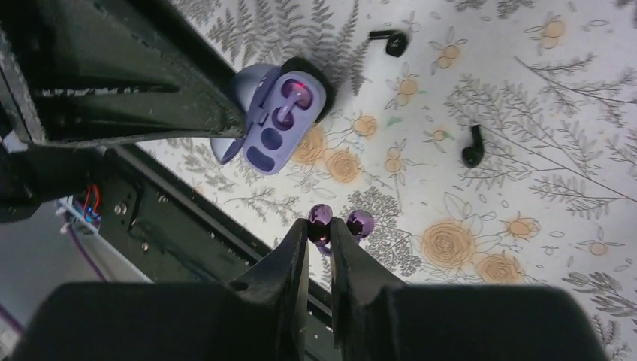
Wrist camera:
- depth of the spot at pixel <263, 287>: 7.1 centimetres
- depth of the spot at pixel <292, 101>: 17.1 centimetres
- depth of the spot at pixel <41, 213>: 47.8 centimetres
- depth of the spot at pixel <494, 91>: 22.4 centimetres
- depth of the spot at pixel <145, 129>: 14.4 centimetres
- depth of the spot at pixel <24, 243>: 51.7 centimetres
